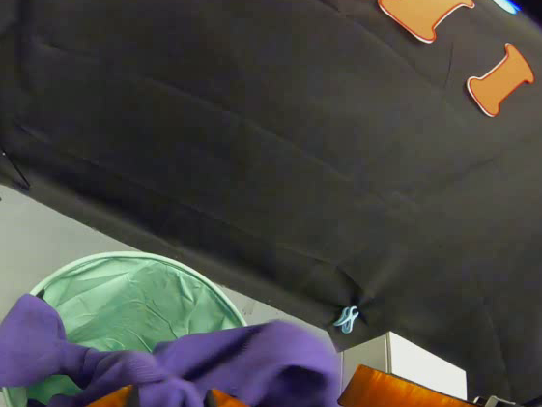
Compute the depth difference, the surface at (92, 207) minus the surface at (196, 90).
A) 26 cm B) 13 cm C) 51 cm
B)
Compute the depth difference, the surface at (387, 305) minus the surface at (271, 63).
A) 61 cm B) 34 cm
B)
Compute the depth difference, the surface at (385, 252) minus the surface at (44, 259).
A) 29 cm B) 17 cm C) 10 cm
A)
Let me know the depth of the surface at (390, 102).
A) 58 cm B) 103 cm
A)
